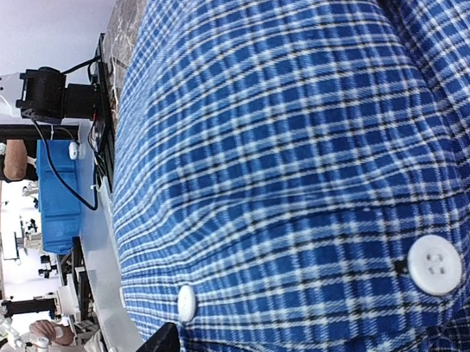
- In which horizontal direction in the image must the white button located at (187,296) be moved to line up with the gripper?
- Right.
- Toward the white button located at (187,296), how far does the cloth located at (312,127) need to go in each camera direction: left/right, up/down, forward/back?
- 1.5 inches left, 2.0 inches down, 0.6 inches forward.
